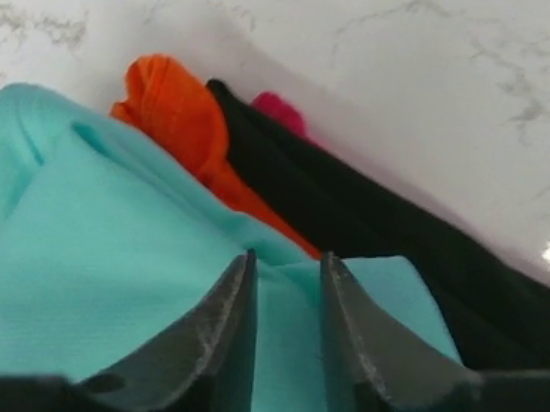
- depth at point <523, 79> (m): 0.199
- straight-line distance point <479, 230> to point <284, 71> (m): 0.093
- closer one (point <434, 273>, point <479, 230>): point <434, 273>
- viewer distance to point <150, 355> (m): 0.088
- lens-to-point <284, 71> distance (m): 0.226
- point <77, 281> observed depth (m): 0.172
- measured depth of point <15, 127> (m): 0.181
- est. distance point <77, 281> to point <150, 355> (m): 0.092
